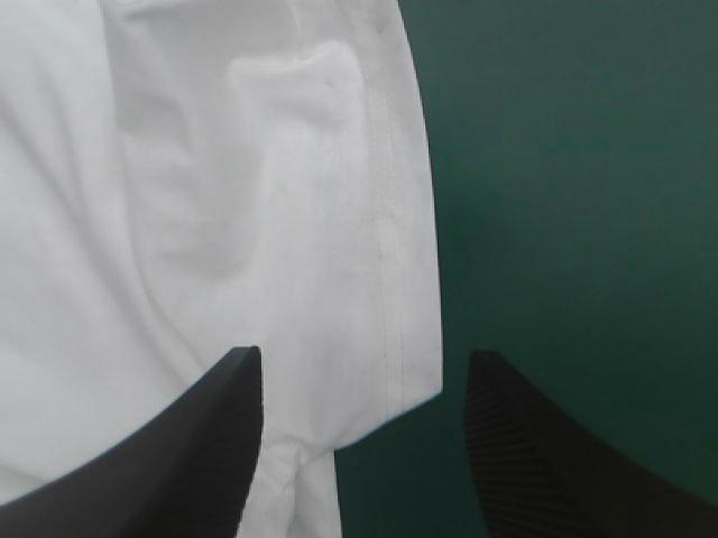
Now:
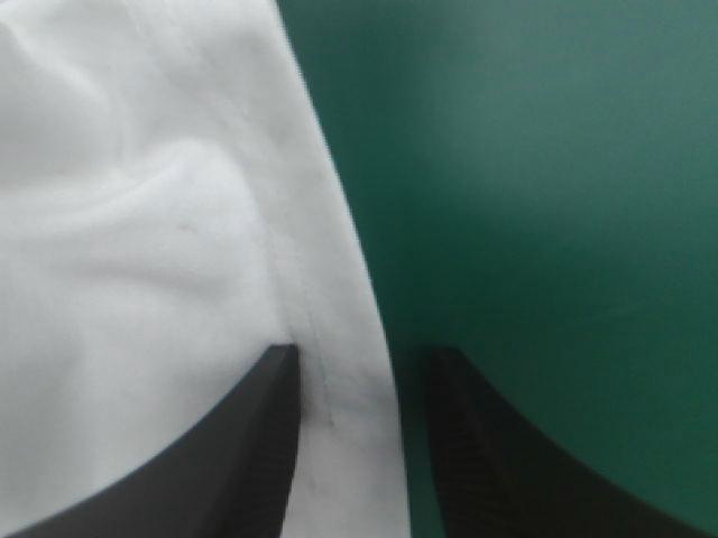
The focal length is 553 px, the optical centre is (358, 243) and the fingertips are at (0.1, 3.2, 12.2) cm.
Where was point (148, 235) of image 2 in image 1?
[309, 86]
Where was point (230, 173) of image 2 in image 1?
[351, 58]
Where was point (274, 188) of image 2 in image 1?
[374, 61]
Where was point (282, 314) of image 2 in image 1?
[370, 143]
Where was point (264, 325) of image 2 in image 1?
[359, 150]
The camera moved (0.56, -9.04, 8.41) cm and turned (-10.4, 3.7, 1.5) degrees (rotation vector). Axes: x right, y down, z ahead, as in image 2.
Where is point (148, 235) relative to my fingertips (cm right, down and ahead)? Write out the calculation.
In image 1: (309, 86)
Lens distortion: small
With the camera's turn undone = (309, 86) rotated by (10.4, -3.7, -1.5) degrees = (262, -30)
Disparity in y = -30 - 235 = -265 px
Pixels from centre = -30 - 243 = -273 px
Depth = (focal length * move down - pixels from centre * move ahead) / disparity = (553 * (-9.04) - (-273) * 8.41) / (-265) = (-4999.12 - (-2295.93)) / (-265) = -2703.19 / (-265) = 10.2 cm
Right of the camera = (x - centre x) * depth / focal length = (148 - 358) * 10.2 / 553 = -3.9 cm
Down from the camera = (y - centre y) * depth / focal length = (235 - 243) * 10.2 / 553 = -0.1 cm
From the fingertips = (right, down, depth) - fingertips = (-3.9, -0.1, 10.2) - (0.1, 3.2, 12.2) = (-4.0, -3.3, -2.0) cm
Would the fingertips close on that exact spot? no
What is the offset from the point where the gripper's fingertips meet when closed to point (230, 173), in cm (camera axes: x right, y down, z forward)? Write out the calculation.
In image 1: (351, 58)
Lens distortion: small
With the camera's turn undone = (351, 58) rotated by (10.4, -3.7, -1.5) degrees = (306, -62)
Disparity in y = -62 - 173 = -235 px
Pixels from centre = -62 - 243 = -305 px
Depth = (focal length * move down - pixels from centre * move ahead) / disparity = (553 * (-9.04) - (-305) * 8.41) / (-235) = (-4999.12 - (-2565.05)) / (-235) = -2434.07 / (-235) = 10.4 cm
Right of the camera = (x - centre x) * depth / focal length = (230 - 358) * 10.4 / 553 = -2.4 cm
Down from the camera = (y - centre y) * depth / focal length = (173 - 243) * 10.4 / 553 = -1.3 cm
From the fingertips = (right, down, depth) - fingertips = (-2.4, -1.3, 10.4) - (0.1, 3.2, 12.2) = (-2.5, -4.5, -1.8) cm
Would the fingertips close on that exact spot? no
